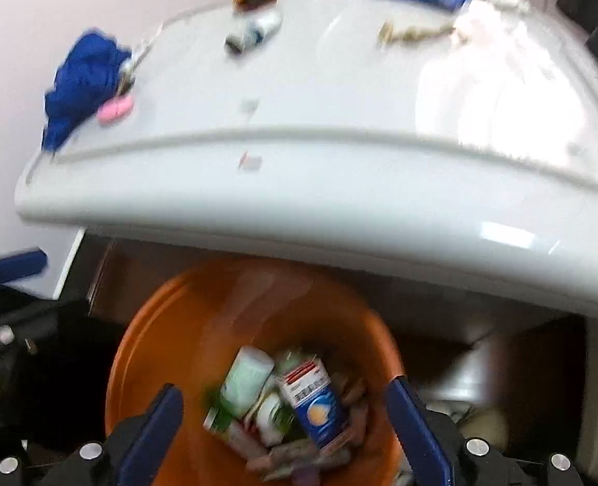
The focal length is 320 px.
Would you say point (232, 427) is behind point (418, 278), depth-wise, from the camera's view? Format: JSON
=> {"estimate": true}
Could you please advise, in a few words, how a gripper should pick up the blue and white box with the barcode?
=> Gently, by its narrow sides.
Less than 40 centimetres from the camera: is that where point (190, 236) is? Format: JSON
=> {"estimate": true}
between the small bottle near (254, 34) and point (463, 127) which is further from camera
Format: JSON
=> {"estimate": "small bottle near (254, 34)"}
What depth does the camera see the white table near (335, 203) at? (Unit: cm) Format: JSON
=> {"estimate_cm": 14.5}
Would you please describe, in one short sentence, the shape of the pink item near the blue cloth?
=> The pink item is a rounded oval.
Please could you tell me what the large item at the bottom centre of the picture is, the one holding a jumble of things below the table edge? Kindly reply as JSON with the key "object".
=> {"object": "orange bucket"}
